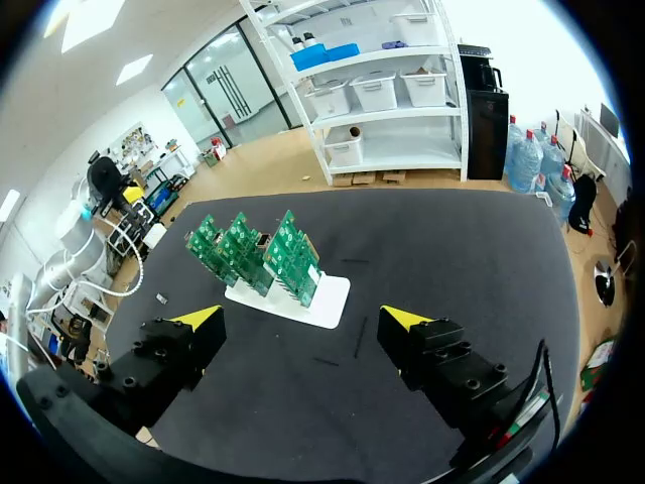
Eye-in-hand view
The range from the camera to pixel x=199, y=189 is 3.11 m.
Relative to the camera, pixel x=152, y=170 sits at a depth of 3.06 m.
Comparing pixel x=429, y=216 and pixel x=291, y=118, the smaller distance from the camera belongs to pixel x=429, y=216.
